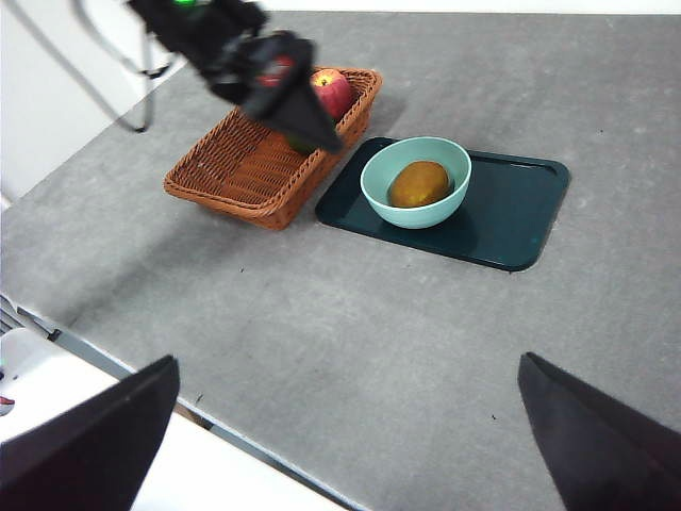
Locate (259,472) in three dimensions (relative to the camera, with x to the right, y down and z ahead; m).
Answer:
(-0.077, 0.186, 0.411)

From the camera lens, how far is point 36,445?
8.0 centimetres

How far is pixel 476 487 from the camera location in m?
0.363

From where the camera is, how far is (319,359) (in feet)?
1.528

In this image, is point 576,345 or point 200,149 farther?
point 200,149

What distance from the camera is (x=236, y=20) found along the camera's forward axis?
0.375 m

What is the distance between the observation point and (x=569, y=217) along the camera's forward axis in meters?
0.507

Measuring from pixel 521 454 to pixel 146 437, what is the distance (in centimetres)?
33.7

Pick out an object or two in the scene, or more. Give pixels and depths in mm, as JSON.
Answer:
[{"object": "brown-orange fruit", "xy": [417, 184], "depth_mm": 519}]

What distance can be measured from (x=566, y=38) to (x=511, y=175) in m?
0.310

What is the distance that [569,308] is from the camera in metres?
0.440

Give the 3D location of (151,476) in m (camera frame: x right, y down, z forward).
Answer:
(-0.176, 0.198, 0.429)

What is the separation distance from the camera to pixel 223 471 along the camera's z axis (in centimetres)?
41.8

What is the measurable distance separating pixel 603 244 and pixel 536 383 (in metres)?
0.420

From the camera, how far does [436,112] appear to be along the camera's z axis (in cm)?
68.2

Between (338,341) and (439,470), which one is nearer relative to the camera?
(439,470)

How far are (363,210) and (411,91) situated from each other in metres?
0.256

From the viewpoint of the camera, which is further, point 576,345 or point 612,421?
point 576,345
